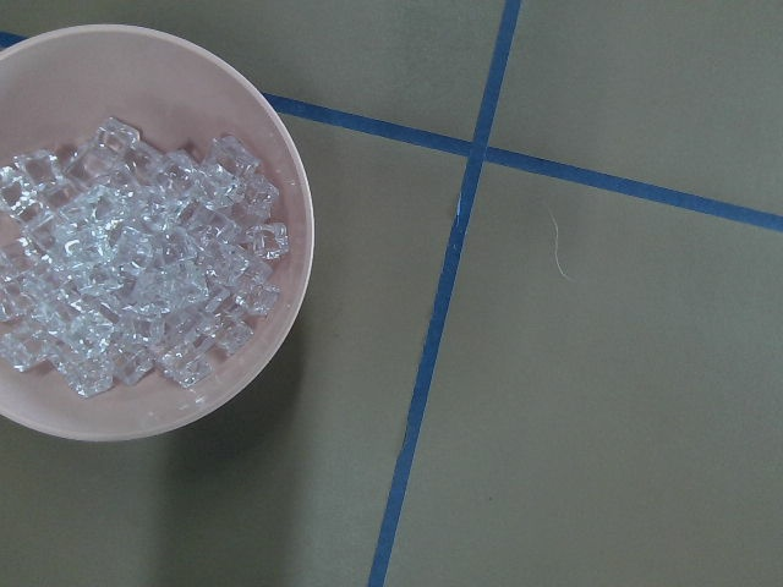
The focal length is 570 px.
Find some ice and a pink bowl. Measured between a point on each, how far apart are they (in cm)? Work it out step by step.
Ice: at (137, 269), depth ≈ 31.7 cm
Pink bowl: at (69, 78), depth ≈ 29.9 cm
Gap in the image plane ≈ 10.5 cm
Depth gap = 31.7 - 29.9 = 1.8 cm
Distance = √(gap in the image plane² + depth gap²) = √(10.5² + 1.8²) = 10.7 cm
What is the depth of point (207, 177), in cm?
32.6
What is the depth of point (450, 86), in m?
0.372
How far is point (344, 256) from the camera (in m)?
0.370
